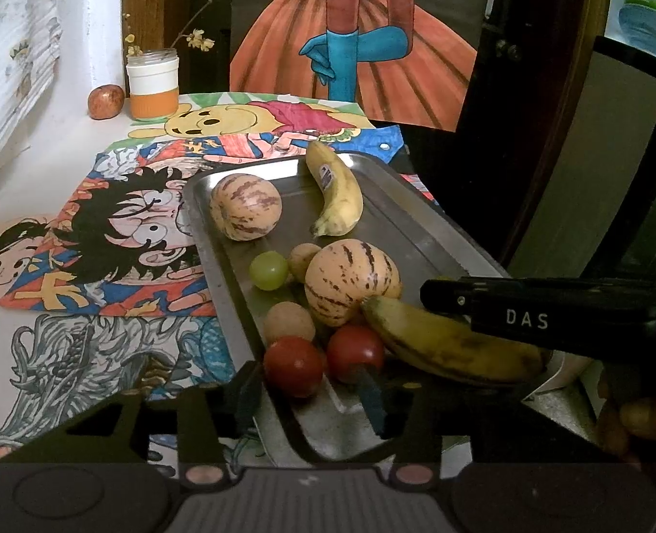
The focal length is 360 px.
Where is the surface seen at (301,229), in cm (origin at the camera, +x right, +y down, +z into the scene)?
(-2.1, -3.0, 29.2)

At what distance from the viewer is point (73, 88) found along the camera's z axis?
431 mm

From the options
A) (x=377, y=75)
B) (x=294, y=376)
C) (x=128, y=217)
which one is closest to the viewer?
(x=294, y=376)

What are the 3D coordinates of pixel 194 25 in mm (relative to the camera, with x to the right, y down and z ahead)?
(-293, -554, 638)

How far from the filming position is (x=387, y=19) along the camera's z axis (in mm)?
685

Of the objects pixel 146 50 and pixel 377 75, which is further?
pixel 377 75

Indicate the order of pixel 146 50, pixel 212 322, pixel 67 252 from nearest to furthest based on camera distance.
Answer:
1. pixel 212 322
2. pixel 67 252
3. pixel 146 50

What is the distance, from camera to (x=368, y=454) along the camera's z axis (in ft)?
0.500

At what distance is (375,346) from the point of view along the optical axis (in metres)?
0.180

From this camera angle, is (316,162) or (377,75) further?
(377,75)

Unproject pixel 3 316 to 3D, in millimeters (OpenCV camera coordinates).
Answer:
(-223, 31, 168)

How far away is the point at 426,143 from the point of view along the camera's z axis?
3.026 feet

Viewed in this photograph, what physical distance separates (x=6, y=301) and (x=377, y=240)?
0.295 metres

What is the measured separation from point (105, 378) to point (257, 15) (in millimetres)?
795

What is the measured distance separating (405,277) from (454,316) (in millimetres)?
63

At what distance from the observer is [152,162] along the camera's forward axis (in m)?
0.359

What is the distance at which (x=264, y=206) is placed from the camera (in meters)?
0.248

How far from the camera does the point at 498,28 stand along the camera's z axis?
0.704 metres

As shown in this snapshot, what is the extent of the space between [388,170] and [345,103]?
1.077ft

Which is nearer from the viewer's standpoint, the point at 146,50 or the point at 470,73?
the point at 146,50

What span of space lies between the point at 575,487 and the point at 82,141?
0.589m

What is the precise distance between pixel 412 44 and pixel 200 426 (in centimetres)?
90.9

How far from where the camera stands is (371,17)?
0.681 m
